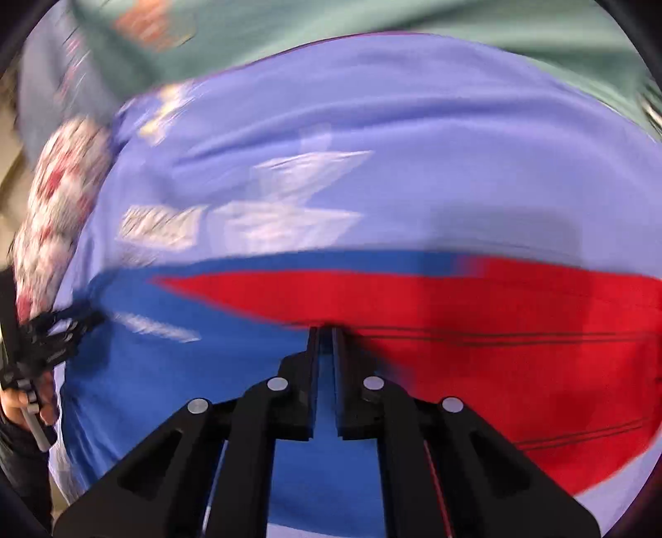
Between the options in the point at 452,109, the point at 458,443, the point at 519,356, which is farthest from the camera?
the point at 452,109

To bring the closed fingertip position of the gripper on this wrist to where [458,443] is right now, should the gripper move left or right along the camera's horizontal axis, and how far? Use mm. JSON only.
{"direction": "right", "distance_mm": 35}

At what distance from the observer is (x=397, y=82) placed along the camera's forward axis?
0.144 meters

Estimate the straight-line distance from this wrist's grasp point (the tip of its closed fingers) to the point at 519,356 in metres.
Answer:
0.100

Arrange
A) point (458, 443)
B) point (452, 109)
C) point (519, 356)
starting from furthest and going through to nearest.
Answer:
point (452, 109) → point (519, 356) → point (458, 443)

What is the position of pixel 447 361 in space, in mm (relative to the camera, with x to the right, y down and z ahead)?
(57, 44, 107)

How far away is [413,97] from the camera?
13.7 cm

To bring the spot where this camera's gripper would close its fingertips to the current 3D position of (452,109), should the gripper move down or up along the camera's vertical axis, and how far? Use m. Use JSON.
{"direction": "up", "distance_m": 0.141}

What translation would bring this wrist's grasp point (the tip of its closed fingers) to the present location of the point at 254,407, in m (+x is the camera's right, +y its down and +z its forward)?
(-0.023, 0.004, -0.063)

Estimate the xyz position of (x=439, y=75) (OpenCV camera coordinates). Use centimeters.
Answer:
(8.1, -14.2, 13.2)

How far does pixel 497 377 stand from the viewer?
0.097 metres

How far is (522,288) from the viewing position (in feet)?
0.338

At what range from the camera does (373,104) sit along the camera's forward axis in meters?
0.146

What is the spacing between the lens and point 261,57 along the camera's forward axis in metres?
0.231

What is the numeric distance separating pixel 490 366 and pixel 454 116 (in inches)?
5.81

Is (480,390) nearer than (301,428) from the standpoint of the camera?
No

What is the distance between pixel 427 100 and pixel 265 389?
0.184 m

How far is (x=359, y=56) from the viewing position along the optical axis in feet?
0.535

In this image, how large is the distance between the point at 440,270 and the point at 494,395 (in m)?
0.071

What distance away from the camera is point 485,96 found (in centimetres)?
11.8

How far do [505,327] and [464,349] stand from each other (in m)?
0.025

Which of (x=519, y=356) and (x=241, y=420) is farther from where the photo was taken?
(x=519, y=356)

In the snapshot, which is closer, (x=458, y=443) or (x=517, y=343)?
(x=458, y=443)

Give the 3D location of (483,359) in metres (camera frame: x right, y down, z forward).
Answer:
(0.075, 0.043, 0.102)

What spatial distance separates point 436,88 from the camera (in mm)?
132

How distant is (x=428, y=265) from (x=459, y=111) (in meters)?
0.107
